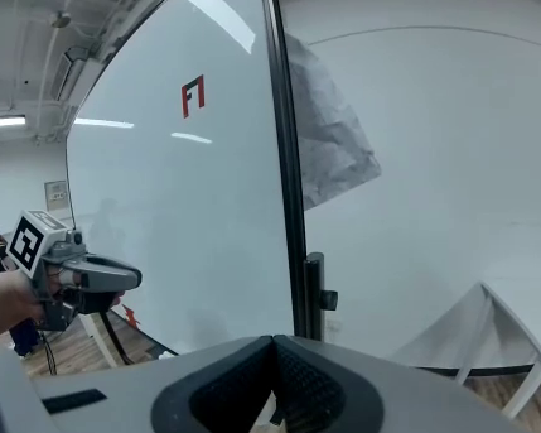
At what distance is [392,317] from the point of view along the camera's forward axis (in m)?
0.958

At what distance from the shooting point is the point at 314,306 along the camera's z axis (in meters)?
0.210

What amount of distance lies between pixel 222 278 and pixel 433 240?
3.530ft

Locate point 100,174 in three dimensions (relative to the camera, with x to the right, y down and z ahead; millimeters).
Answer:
(-519, -145, 472)

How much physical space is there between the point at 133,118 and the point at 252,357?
0.495 meters

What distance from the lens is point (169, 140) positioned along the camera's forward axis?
0.993ft

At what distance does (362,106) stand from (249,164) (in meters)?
0.898

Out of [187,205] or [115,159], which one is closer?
[187,205]

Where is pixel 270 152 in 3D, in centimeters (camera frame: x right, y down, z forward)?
(0.0, -7.7, 22.6)

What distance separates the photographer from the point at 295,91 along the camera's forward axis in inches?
8.64

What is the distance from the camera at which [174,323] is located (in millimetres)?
392

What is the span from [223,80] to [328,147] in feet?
0.568

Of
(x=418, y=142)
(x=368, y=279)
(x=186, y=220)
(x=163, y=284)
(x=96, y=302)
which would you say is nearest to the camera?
(x=96, y=302)

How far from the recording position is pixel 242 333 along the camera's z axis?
290 millimetres

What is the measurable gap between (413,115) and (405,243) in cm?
64.2

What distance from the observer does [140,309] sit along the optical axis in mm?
480

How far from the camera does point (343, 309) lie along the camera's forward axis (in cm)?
109.2

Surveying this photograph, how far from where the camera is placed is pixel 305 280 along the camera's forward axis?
0.694ft

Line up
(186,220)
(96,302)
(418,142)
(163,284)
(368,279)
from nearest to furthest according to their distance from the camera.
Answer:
(96,302) < (186,220) < (163,284) < (418,142) < (368,279)

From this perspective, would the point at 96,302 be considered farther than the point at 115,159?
No

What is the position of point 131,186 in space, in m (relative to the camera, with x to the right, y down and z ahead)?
(-0.314, -0.077, 0.380)

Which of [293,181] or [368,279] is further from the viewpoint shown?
[368,279]

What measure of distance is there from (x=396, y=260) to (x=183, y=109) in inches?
44.85
